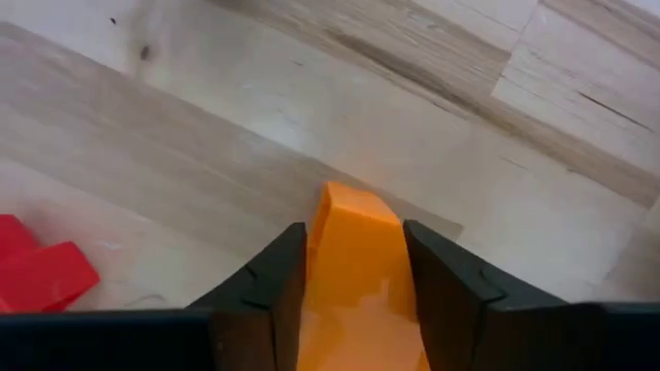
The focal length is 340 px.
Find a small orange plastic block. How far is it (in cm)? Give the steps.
Location: (361, 336)
Edges: (307, 276), (410, 276)
Apparent size = 410 - 307 = 103 px
Actual size ≈ 2.8 cm
Distance from the camera = focal length * actual size / apparent size = 340 * 2.8 / 103 = 9.2 cm
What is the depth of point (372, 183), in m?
0.12
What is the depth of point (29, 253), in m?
0.10
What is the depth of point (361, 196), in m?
0.11
